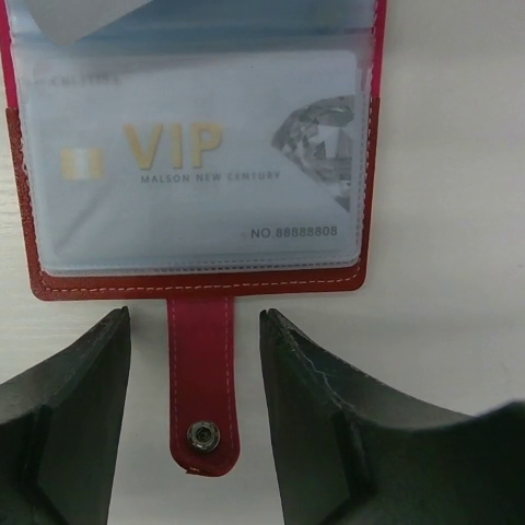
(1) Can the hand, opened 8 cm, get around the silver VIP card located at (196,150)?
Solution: Yep
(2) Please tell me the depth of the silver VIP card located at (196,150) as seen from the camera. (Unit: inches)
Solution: I'd say 5.1 in.
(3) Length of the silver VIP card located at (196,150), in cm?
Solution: About 9.4 cm.
